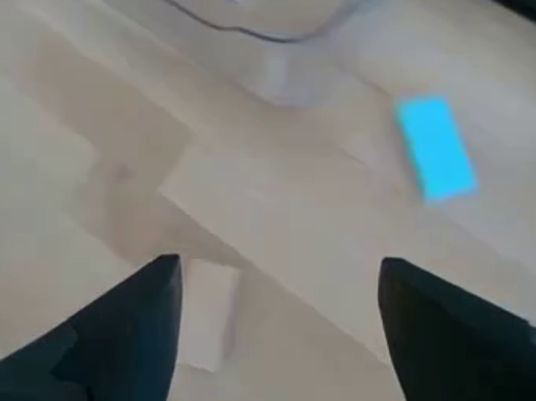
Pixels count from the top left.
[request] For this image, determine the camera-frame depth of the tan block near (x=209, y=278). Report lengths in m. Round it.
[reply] Somewhere near 0.32 m.
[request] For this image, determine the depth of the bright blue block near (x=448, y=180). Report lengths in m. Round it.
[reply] Somewhere near 0.32 m.
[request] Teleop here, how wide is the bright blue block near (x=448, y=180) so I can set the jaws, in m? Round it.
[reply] roughly 0.03 m
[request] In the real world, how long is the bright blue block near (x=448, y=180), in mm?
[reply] 66 mm end to end.
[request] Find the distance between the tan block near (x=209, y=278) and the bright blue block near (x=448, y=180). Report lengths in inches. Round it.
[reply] Close to 6 in.
